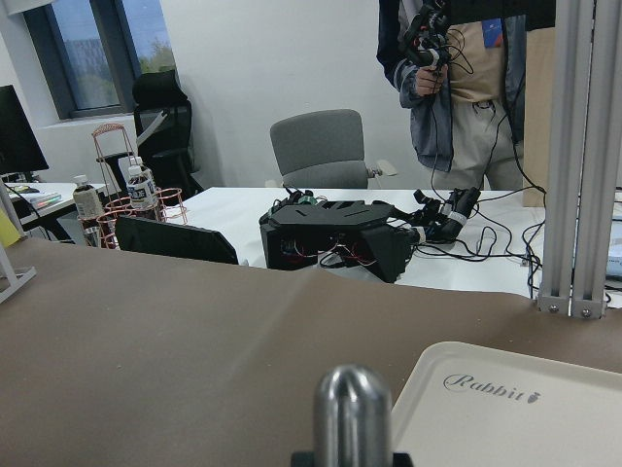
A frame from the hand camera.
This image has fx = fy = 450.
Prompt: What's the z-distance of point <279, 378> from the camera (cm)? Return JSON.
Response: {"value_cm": 50.5}

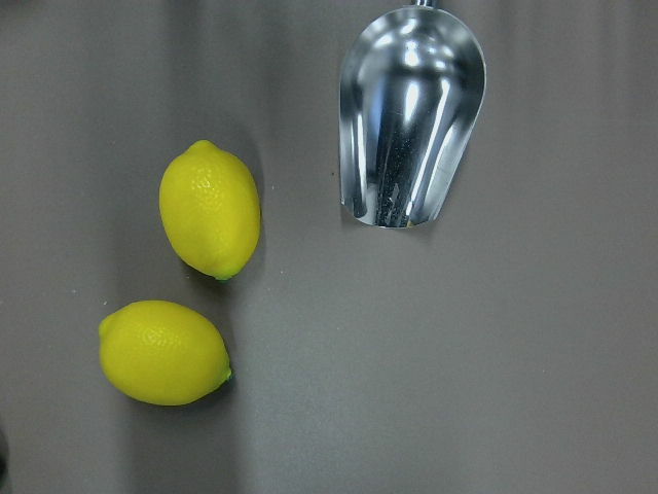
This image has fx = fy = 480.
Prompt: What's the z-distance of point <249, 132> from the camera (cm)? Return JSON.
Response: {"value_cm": 35.7}

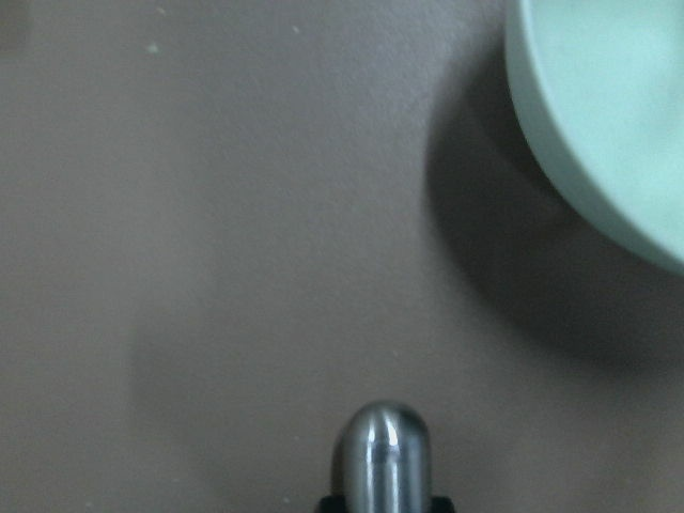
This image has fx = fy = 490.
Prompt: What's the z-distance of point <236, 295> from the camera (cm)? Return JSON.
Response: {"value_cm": 15.8}

